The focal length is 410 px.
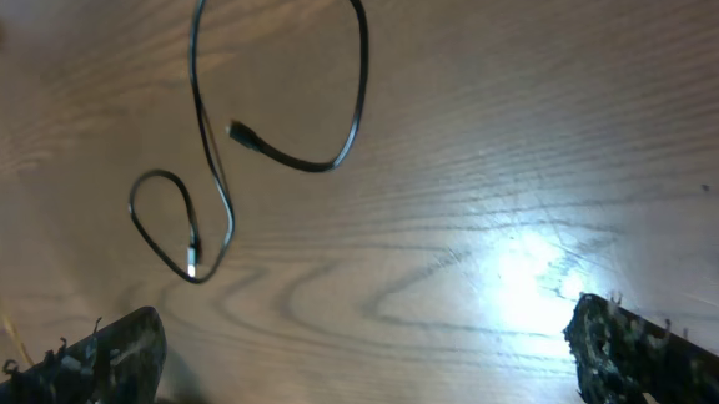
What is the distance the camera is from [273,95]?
304mm

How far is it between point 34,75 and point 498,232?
535 mm

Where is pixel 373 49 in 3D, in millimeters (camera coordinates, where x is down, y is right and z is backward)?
(-96, 9, -254)

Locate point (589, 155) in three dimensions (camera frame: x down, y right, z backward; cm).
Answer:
(-2.5, 12.3, -21.6)

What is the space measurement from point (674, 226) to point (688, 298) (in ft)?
0.139

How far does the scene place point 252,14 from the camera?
288 millimetres

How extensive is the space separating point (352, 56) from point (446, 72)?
0.064 meters

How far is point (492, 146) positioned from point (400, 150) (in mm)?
60

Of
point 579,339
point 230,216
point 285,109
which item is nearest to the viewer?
point 579,339

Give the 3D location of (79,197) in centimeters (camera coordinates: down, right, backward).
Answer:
(-0.6, -35.4, -50.5)

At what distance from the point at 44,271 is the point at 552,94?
76.9 cm

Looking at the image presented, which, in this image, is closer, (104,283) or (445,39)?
(445,39)

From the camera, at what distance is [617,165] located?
0.211 meters

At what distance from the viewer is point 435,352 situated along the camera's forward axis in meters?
0.313

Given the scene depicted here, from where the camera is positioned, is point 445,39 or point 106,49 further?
point 106,49

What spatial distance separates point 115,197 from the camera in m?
0.462

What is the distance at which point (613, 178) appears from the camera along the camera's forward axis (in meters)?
0.214

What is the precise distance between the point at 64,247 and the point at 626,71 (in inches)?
27.07

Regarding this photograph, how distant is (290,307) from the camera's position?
1.241 feet

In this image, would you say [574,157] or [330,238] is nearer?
[574,157]

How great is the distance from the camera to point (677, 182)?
201 millimetres

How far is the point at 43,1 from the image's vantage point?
15.89 inches

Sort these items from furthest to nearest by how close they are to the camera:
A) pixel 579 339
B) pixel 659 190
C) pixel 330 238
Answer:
pixel 330 238, pixel 659 190, pixel 579 339
